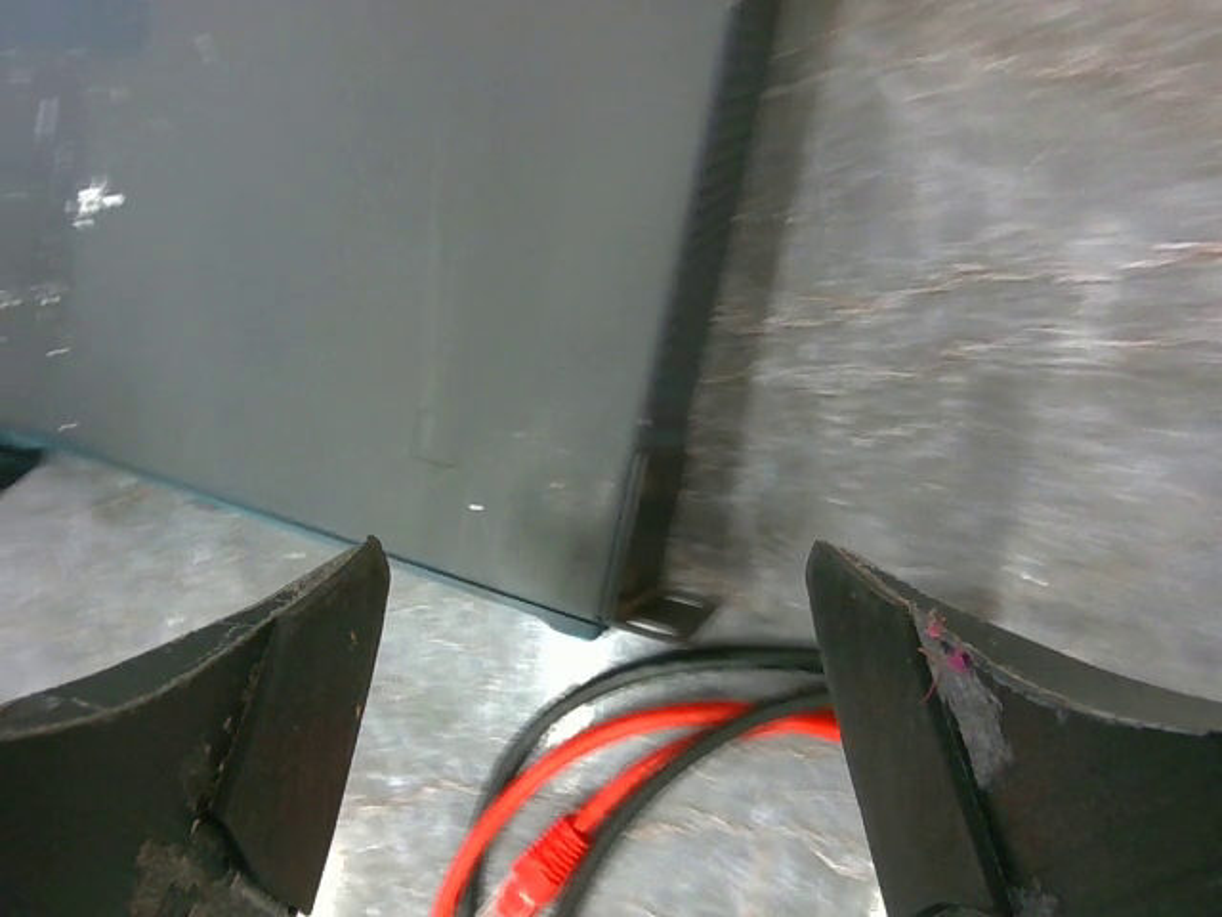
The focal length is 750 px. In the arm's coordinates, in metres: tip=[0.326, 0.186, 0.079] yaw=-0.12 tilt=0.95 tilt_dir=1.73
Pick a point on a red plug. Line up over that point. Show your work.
Red plug: pixel (545, 868)
Spot straight below the gripper: (648, 550)
Error right in the image ≈ -0.037 m
Error up in the image ≈ -0.093 m
Image right, in the arm's axes = (cos(yaw), sin(yaw)) = (cos(-0.12), sin(-0.12)) = (0.993, -0.120)
Image up, in the arm's axes = (-sin(yaw), cos(yaw)) = (0.120, 0.993)
Move = error right × image right + error up × image up = -0.037 × (0.993, -0.120) + (-0.093) × (0.120, 0.993) = (-0.048, -0.088) m
New position = tip + move = (0.326, 0.186) + (-0.048, -0.088) = (0.278, 0.098) m
Length of the move = √((-0.048)² + (-0.088)²) = 0.100 m
Lined up to begin with (within 0.02 m)? 0.100 ≥ 0.02, so no
